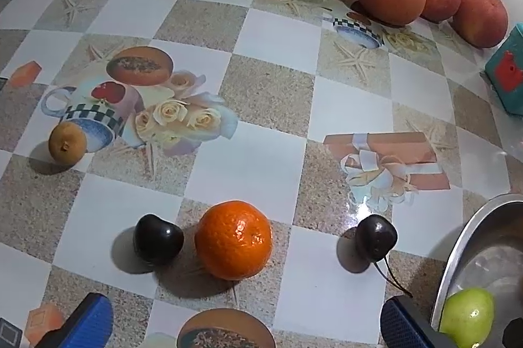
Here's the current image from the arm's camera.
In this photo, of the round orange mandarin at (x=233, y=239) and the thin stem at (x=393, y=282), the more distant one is the thin stem.
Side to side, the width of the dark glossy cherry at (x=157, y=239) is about 3 centimetres.
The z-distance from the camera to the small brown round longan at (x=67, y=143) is 17 centimetres.
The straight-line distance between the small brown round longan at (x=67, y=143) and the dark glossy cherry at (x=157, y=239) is 8 centimetres.
